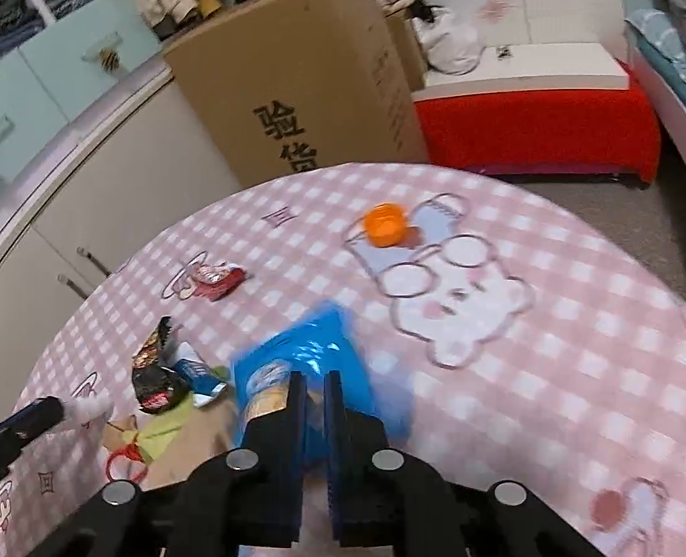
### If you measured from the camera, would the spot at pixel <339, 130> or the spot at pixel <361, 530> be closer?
the spot at pixel <361, 530>

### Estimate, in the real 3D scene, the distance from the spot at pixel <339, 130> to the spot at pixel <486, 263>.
28.2 inches

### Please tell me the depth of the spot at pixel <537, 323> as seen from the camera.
7.3 inches

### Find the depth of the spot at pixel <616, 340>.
6.3 inches

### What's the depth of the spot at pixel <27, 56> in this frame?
21.6 inches

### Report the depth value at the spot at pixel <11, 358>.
20.5 inches

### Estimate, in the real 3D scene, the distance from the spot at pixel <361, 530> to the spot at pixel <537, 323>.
6.1 inches

